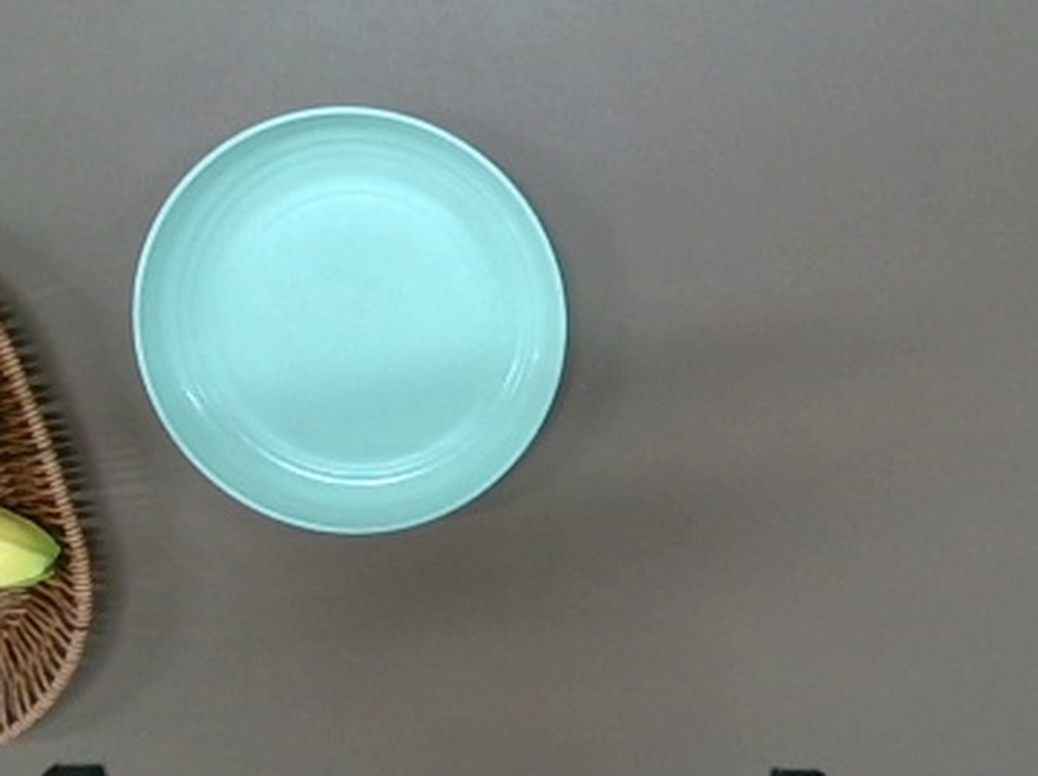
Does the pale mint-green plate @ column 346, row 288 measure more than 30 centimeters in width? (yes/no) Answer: No.
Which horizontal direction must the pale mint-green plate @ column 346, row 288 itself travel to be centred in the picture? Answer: Right.
